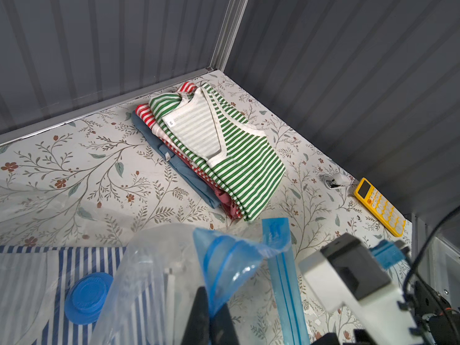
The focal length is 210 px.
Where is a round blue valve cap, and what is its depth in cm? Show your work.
Pixel: (89, 297)
Edges: (68, 290), (103, 303)
Size in the image = √((103 - 68)² + (303 - 290)²) = 37 px
Actual size ≈ 4.5 cm
Depth = focal length · actual size / size in the image = 210 · 4.5 / 37 = 25.5 cm
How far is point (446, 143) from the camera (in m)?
0.47
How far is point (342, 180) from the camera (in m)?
0.51
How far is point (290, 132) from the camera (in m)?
0.62
